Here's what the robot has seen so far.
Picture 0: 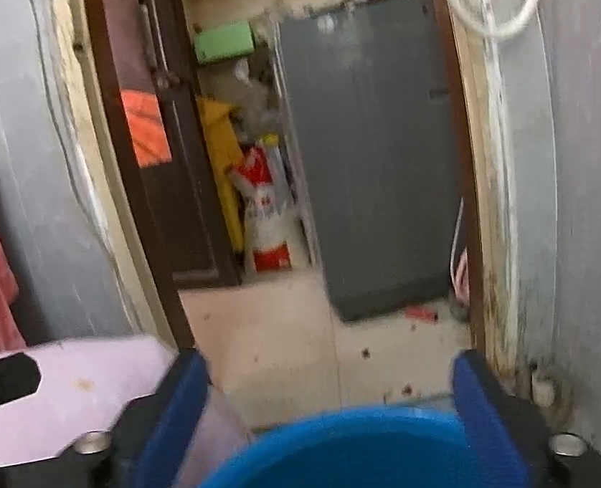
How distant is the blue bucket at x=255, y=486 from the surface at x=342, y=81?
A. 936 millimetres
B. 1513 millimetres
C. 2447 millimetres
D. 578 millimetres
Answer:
A. 936 millimetres
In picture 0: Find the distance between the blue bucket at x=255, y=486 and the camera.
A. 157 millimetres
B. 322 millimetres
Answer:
B. 322 millimetres
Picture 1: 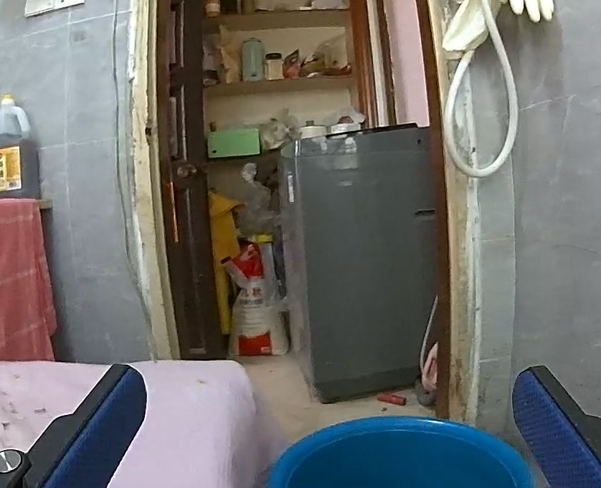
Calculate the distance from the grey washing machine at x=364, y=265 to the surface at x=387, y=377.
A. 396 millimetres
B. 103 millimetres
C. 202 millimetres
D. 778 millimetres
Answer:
A. 396 millimetres
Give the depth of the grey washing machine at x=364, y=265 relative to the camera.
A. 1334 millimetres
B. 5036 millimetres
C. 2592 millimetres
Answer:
A. 1334 millimetres
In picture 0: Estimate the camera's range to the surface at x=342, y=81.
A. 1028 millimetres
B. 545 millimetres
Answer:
A. 1028 millimetres
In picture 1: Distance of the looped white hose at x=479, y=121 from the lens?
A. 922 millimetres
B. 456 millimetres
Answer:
A. 922 millimetres
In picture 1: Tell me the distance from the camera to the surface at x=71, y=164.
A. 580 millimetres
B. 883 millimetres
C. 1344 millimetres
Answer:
B. 883 millimetres
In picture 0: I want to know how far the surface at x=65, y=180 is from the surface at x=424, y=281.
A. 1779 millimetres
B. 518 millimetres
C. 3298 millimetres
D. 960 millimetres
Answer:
D. 960 millimetres
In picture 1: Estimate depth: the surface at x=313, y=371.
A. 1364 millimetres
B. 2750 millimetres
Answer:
A. 1364 millimetres
